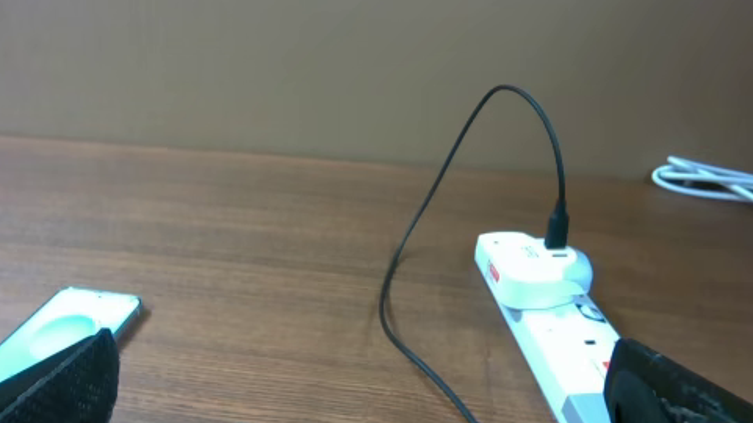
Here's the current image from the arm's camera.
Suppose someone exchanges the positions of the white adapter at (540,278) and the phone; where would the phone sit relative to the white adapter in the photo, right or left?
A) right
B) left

A

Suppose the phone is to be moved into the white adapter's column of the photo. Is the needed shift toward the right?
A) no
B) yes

B

